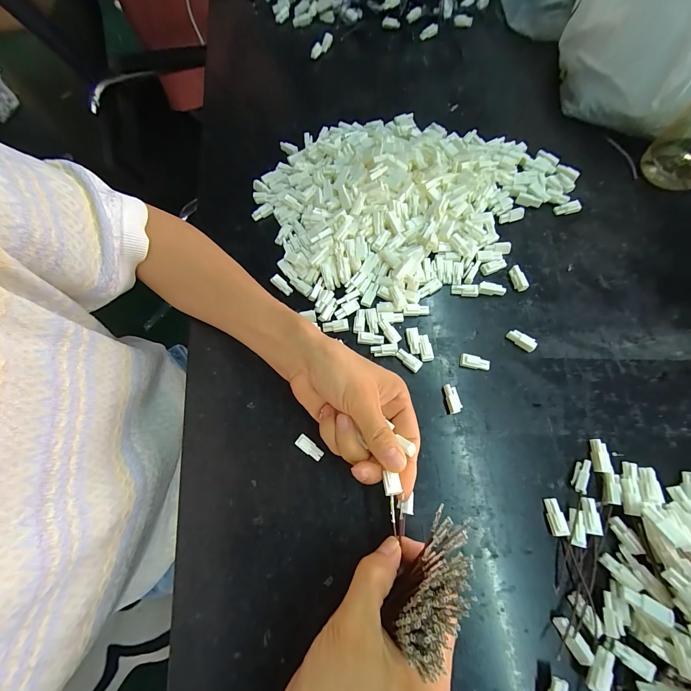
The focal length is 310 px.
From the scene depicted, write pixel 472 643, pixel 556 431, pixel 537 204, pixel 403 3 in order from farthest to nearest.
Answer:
pixel 403 3 → pixel 537 204 → pixel 556 431 → pixel 472 643

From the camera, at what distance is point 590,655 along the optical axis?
207 mm

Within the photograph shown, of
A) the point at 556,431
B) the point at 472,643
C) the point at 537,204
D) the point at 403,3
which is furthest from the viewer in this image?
the point at 403,3

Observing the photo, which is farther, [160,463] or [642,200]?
[642,200]

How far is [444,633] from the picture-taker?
0.152 m

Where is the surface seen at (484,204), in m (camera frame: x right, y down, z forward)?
(0.151, -0.153, 0.339)

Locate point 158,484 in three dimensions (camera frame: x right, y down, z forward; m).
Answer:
(-0.168, 0.125, 0.281)

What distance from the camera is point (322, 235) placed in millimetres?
322

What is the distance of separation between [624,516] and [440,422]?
0.146 metres

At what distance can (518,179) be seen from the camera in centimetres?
35.5

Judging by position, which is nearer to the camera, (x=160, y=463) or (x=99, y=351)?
(x=99, y=351)

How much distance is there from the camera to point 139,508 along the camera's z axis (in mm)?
257

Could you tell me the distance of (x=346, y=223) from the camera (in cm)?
32.2

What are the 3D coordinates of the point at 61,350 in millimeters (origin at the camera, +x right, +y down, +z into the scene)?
(-197, 3, 217)

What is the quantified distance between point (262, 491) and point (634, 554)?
0.926 ft

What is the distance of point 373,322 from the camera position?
30.2 cm

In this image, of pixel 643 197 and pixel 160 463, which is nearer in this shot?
pixel 160 463

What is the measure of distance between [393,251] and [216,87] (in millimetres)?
803

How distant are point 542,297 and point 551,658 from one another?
28.8cm

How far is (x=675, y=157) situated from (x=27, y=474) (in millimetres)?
648

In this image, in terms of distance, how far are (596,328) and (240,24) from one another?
0.825 meters

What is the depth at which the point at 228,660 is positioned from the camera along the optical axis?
0.224 meters

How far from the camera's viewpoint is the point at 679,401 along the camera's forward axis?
26.9 cm
